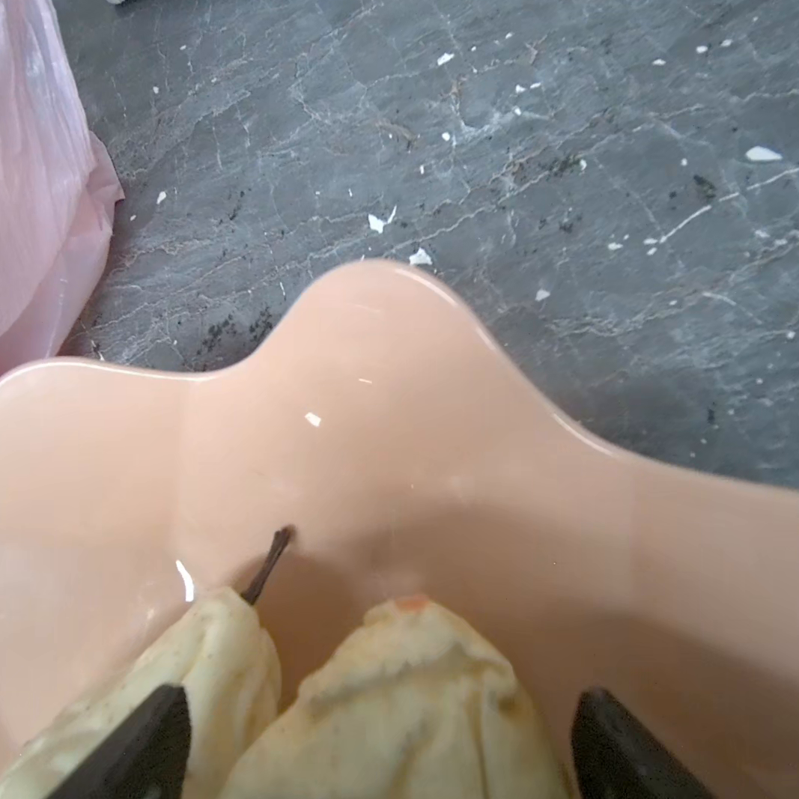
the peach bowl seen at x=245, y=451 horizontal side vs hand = left
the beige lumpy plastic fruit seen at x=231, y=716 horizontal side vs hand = left
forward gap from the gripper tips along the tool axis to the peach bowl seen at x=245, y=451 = 5 centimeters
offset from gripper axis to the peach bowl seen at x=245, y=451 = left 3 centimeters / up 2 centimeters
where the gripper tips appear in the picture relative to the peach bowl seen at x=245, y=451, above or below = below
